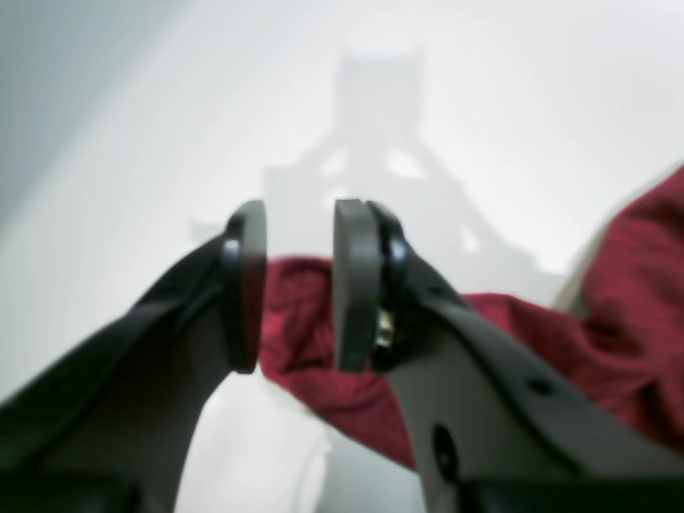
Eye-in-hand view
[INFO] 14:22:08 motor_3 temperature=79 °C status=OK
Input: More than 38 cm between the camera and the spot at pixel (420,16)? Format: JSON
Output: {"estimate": false}
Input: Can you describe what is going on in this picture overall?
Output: A dark two-fingered gripper is positioned over a dark red, rumpled piece of cloth. The cloth lies on a pale, smooth surface, and the gripper's shadow is visible beyond it.
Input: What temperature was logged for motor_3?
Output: 79 °C
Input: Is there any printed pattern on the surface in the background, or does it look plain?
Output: It looks plain, with only soft shadows falling across it.
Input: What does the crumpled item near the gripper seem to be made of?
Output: It seems to be made of soft fabric.
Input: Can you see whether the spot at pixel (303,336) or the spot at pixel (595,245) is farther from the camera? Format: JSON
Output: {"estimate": "spot at pixel (303,336)"}
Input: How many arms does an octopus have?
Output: Eight arms
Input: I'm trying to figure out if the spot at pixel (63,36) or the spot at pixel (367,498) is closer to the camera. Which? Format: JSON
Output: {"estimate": "spot at pixel (367,498)"}
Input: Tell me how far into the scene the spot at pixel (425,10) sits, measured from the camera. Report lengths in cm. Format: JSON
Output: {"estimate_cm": 17.3}
